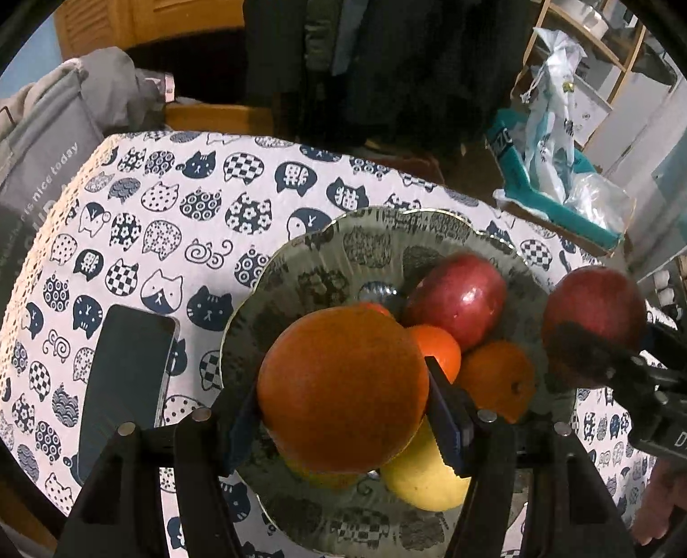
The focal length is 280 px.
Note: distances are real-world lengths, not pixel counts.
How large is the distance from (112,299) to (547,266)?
0.42m

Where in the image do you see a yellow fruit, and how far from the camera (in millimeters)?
(424,484), 111 millimeters

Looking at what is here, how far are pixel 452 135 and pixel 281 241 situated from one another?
483mm

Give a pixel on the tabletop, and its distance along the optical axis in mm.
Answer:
(165,209), 214 mm

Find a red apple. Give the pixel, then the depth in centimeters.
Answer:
(458, 299), 15.4 centimeters

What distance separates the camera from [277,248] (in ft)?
0.72

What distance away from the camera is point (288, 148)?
0.24 meters

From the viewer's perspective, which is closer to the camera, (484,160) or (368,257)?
(368,257)

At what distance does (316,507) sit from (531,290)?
22.2 centimetres

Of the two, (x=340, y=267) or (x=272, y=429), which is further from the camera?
(x=340, y=267)

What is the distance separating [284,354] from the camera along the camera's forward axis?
84 millimetres

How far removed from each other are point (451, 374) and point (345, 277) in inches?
4.51

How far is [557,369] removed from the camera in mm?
105

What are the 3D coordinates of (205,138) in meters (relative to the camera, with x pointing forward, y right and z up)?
(0.240, -0.146, 0.150)

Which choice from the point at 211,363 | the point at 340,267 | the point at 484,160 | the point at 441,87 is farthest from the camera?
the point at 484,160

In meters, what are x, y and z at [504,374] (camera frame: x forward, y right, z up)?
(0.143, 0.100, -0.059)

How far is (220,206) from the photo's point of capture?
22.2 centimetres

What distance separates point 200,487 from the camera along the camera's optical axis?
0.04 m

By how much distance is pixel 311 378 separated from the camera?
78mm

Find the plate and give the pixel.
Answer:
(273, 290)

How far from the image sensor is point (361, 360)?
0.266ft
